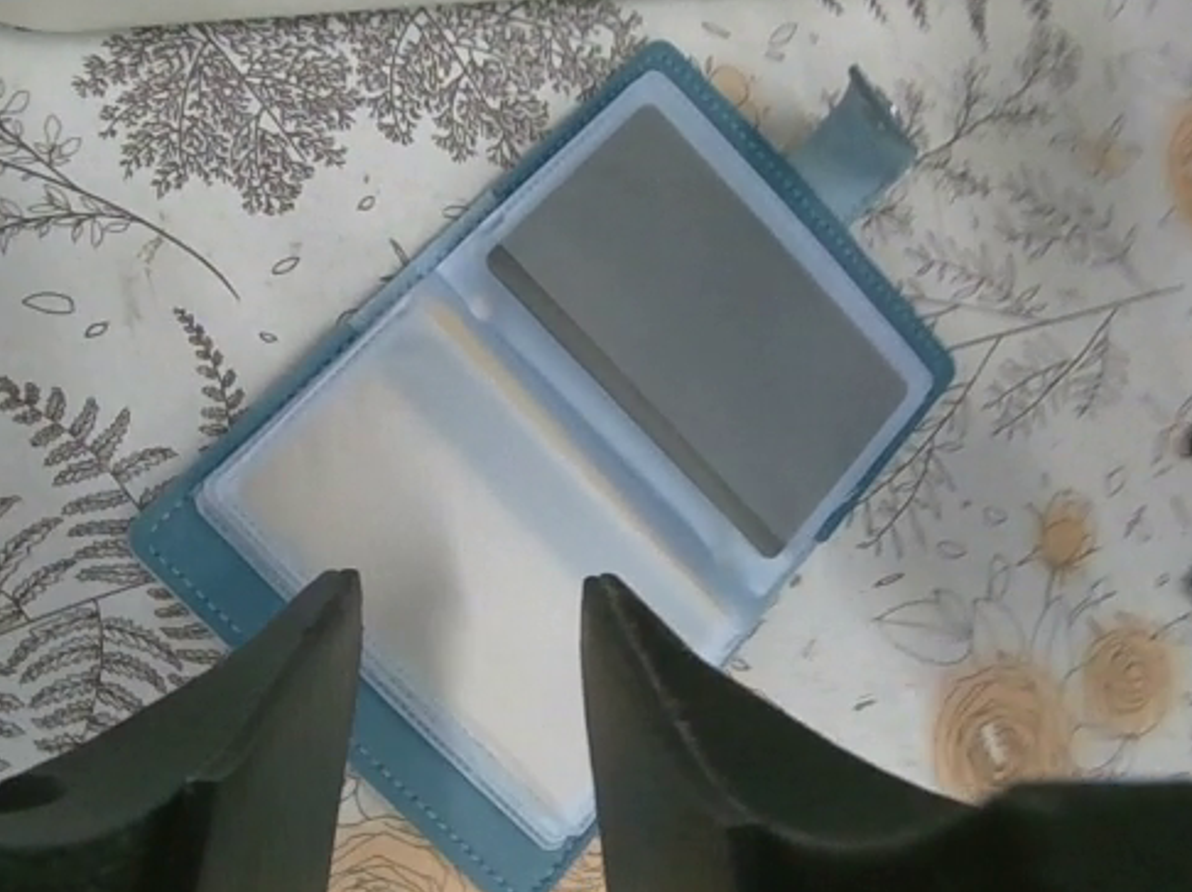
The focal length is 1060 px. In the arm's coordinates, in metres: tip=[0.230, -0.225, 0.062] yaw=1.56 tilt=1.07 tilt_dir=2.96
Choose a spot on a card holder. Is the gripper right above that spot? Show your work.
Card holder: pixel (616, 398)
Spot straight below the gripper: (396, 607)
Offset right in the image ≈ 0.044 m
Offset up in the image ≈ 0.042 m
Image right, in the arm's axes = (cos(yaw), sin(yaw)) = (cos(1.56), sin(1.56)) = (0.011, 1.000)
Image up, in the arm's axes = (-sin(yaw), cos(yaw)) = (-1.000, 0.011)
Move = offset right × image right + offset up × image up = 0.044 × (0.011, 1.000) + 0.042 × (-1.000, 0.011) = (-0.042, 0.044) m
Goal = tip + move = (0.230, -0.225) + (-0.042, 0.044) = (0.188, -0.181) m
Distance to move = √((-0.042)² + 0.044²) = 0.061 m
Lined up (within 0.02 m)? 0.061 ≥ 0.02, so no
